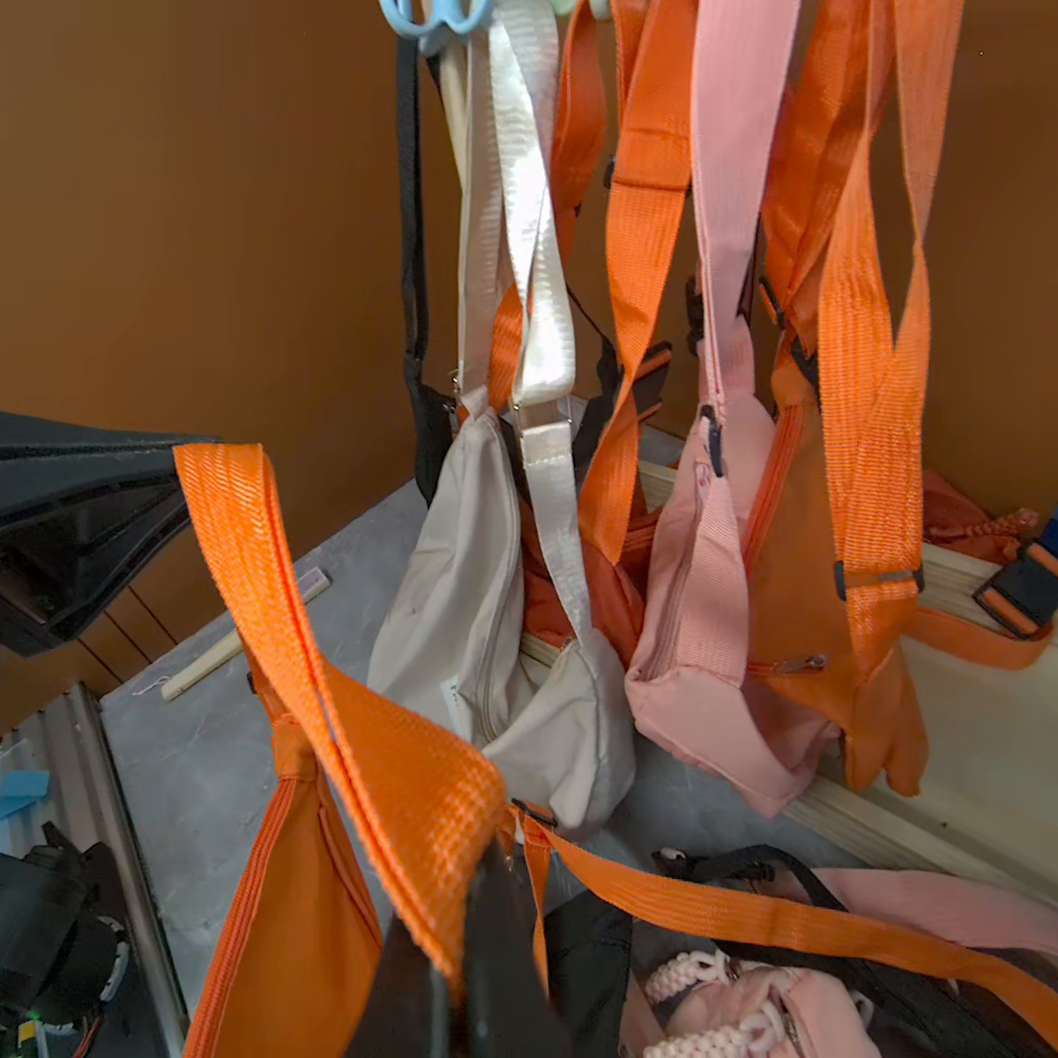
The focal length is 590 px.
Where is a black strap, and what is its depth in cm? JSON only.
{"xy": [432, 406], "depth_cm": 51.6}
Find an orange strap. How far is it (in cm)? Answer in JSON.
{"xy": [655, 167], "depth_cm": 29.3}
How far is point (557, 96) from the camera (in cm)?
31.3
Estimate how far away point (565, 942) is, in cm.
34.9
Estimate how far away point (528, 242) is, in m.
0.339
